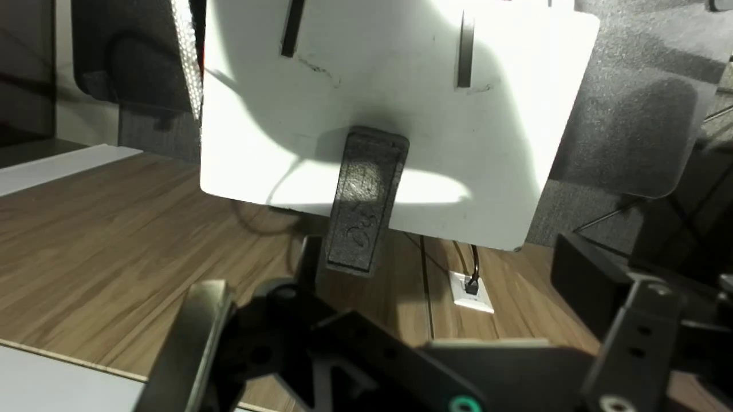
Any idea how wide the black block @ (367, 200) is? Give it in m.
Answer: 0.050 m
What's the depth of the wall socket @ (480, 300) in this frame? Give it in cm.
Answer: 92.0 cm
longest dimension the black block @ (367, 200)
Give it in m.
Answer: 0.126 m
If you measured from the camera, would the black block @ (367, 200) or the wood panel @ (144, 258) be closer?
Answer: The black block
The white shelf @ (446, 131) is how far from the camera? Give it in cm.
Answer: 35.5 cm
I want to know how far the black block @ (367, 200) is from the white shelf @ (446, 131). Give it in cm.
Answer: 8.9 cm
